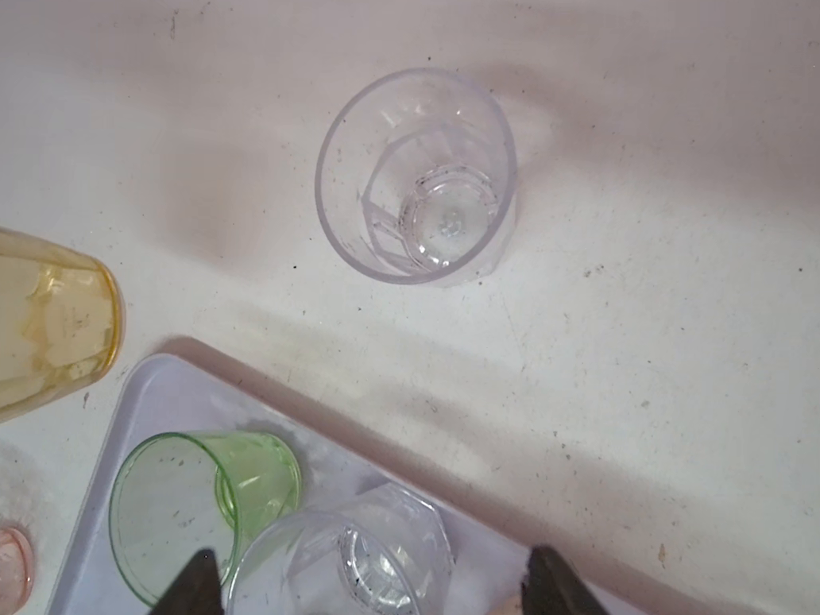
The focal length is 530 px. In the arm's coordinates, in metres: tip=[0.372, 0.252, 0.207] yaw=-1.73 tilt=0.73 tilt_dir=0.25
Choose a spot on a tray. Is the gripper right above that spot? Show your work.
Tray: at (175, 396)
Where the gripper would land: (500, 454)
Error right in the image ~ -0.206 m
Error up in the image ~ 0.026 m
Image right, in the arm's axes = (cos(yaw), sin(yaw)) = (cos(-1.73), sin(-1.73)) = (-0.159, -0.987)
Image up, in the arm's axes = (-sin(yaw), cos(yaw)) = (0.987, -0.159)
Move = error right * image right + error up * image up = -0.206 * (-0.159, -0.987) + 0.026 * (0.987, -0.159) = (0.058, 0.199) m
Target = tip + move = (0.372, 0.252) + (0.058, 0.199) = (0.430, 0.451) m
Distance to move = sqrt(0.058**2 + 0.199**2) = 0.207 m
Lined up (within 0.02 m)? 0.207 >= 0.02, so no
